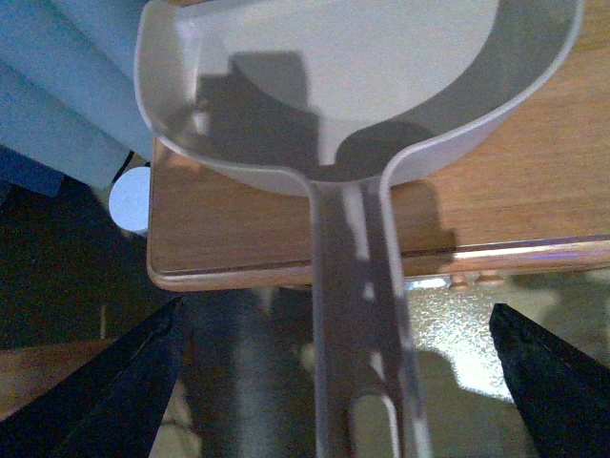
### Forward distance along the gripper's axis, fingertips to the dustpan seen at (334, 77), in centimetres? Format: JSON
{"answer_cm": 17}

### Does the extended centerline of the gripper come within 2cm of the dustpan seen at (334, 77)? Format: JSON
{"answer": false}

